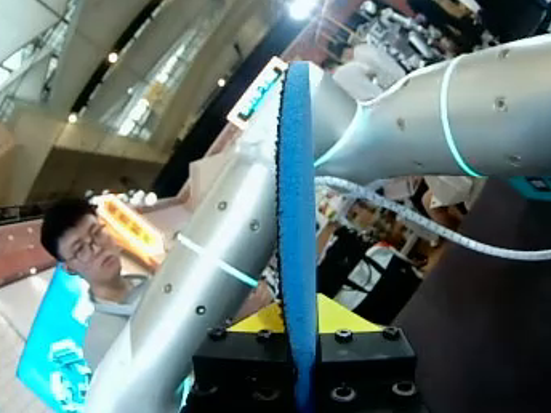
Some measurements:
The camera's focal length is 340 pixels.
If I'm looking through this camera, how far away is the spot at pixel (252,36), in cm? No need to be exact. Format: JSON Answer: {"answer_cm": 626}
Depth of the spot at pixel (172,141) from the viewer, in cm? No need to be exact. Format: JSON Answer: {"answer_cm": 733}
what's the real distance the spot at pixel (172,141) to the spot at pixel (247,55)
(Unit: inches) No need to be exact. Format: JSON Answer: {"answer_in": 101}
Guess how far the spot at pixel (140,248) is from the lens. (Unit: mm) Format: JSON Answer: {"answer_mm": 4810}
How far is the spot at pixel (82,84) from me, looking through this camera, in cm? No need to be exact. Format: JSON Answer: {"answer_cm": 497}
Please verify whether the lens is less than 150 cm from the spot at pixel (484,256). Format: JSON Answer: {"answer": true}
